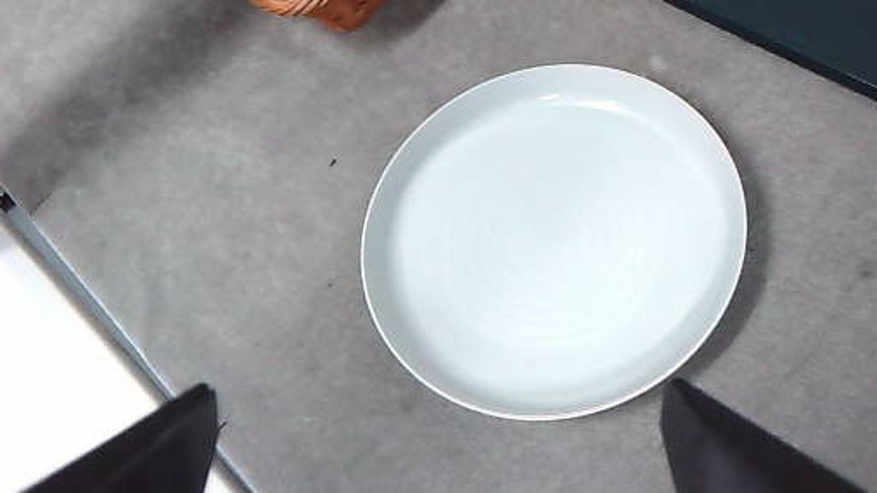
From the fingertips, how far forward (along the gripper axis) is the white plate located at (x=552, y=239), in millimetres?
250 millimetres
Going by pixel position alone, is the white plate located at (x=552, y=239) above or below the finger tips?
above
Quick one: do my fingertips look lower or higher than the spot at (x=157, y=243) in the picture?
lower
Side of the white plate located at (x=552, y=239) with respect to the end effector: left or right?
right
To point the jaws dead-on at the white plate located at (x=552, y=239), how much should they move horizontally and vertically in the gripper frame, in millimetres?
right: 56 millimetres and down: 76 millimetres
